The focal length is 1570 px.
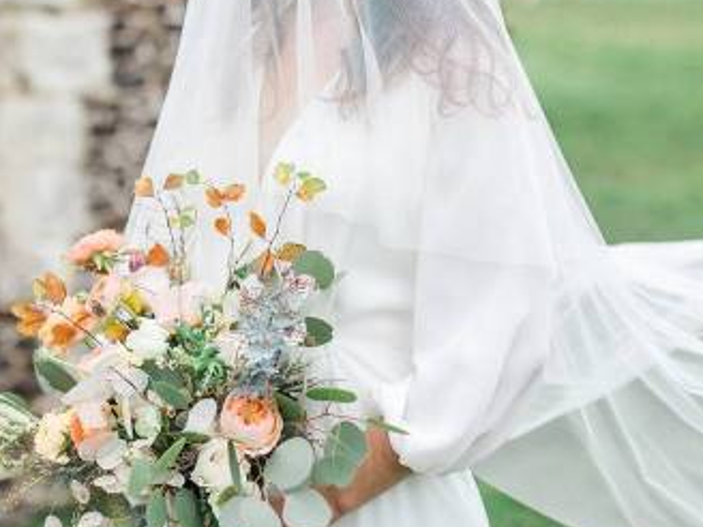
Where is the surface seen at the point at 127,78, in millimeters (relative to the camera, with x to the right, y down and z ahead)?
(-1015, -840, 7106)

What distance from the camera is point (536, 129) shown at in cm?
243

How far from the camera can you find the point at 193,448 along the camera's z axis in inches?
86.9

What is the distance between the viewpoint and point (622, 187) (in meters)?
13.8

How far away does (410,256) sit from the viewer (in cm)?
238

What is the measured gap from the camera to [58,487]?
6.55 meters

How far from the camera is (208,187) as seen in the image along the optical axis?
225 centimetres

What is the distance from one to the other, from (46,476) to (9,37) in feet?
16.1

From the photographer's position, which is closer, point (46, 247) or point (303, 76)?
point (303, 76)

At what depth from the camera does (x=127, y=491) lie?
2.15 m

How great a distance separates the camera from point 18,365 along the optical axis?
682 cm

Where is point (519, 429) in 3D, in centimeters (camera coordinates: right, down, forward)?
(28, 27, 261)

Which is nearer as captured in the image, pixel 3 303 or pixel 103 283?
pixel 103 283

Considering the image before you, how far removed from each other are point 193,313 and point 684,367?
106 cm

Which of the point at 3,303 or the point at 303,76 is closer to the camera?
the point at 303,76

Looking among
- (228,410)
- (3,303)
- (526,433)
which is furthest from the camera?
(3,303)

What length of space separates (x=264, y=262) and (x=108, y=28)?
5.04 meters

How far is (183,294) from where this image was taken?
2.22m

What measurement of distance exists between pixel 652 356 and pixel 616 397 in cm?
14

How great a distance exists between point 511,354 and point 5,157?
5.06 metres

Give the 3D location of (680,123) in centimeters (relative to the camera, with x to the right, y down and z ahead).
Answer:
(368, -157, 1749)

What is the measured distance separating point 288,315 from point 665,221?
10574 millimetres

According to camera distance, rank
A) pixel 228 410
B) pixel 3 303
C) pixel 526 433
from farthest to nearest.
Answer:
pixel 3 303
pixel 526 433
pixel 228 410
